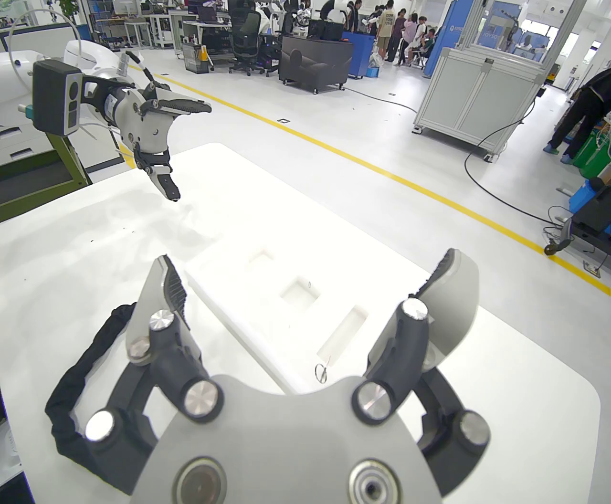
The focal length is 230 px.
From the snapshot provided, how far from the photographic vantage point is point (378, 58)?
3.992 meters

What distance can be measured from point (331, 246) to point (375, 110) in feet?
10.607

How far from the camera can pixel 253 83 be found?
326.8cm

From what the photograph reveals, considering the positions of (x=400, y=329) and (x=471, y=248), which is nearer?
(x=400, y=329)

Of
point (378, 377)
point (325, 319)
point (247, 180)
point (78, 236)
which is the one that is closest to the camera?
point (378, 377)

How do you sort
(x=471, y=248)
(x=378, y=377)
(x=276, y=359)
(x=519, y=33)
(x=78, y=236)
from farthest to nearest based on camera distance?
(x=519, y=33)
(x=471, y=248)
(x=78, y=236)
(x=276, y=359)
(x=378, y=377)

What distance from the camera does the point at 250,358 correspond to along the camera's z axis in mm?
314

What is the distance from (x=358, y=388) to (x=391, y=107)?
3850mm

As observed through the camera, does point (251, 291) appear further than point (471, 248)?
No

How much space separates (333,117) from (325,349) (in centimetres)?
288.4

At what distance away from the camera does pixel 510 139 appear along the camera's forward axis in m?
2.914

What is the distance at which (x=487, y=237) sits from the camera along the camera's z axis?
4.923 feet

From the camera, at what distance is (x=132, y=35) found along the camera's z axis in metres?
4.055

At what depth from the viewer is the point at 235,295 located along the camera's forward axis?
1.096 ft

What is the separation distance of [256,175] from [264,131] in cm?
189.1

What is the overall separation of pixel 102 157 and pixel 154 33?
4378 millimetres

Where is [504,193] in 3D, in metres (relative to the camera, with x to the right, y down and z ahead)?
(1.869, -0.446, 1.935)

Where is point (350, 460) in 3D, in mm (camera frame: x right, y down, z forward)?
(12, 49, 49)

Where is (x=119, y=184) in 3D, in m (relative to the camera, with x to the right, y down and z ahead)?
(-0.421, -0.138, 0.532)

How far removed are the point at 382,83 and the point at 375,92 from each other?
2.320 feet

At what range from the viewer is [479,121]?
2180 millimetres

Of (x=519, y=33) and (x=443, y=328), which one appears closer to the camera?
(x=443, y=328)

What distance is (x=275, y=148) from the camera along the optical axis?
2.039 m
